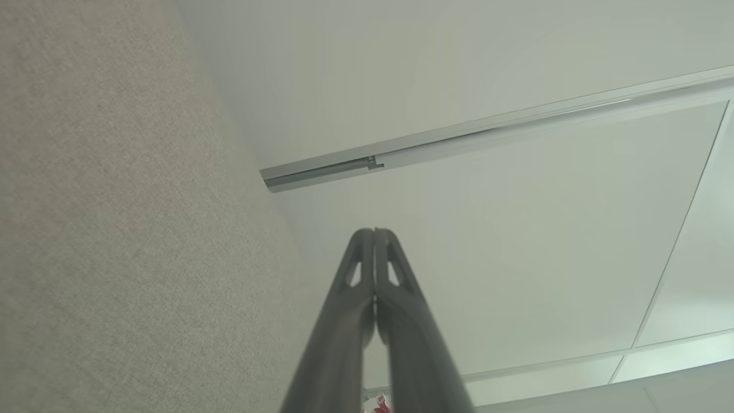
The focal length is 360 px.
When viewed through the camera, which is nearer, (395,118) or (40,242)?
(40,242)

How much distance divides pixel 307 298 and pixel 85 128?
0.333 m

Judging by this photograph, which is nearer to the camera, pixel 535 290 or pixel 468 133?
pixel 468 133

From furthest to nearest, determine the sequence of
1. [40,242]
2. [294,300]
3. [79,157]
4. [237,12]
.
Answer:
[237,12]
[294,300]
[79,157]
[40,242]

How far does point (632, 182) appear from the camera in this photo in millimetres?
800

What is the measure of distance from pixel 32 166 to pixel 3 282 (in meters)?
0.051

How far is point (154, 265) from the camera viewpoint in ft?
0.688

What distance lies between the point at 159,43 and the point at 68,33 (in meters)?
0.092

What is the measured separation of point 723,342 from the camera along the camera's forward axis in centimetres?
120.9

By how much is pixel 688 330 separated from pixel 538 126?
3.525ft

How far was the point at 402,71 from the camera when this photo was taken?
641 mm

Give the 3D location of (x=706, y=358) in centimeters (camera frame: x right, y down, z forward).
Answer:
(129.9, 58.2, 125.9)

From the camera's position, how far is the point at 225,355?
255mm

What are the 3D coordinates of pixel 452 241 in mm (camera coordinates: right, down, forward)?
(217, 91, 905)

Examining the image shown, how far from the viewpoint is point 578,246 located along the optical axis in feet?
3.041

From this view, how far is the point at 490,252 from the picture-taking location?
934 mm

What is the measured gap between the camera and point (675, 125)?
2.338 feet

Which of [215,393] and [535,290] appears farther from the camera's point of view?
[535,290]

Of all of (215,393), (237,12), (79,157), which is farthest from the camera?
(237,12)

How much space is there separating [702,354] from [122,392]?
71.76 inches

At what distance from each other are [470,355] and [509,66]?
976mm

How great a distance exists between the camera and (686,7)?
580mm

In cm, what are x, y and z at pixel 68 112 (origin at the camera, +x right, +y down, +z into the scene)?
(-14.6, -4.6, 17.7)
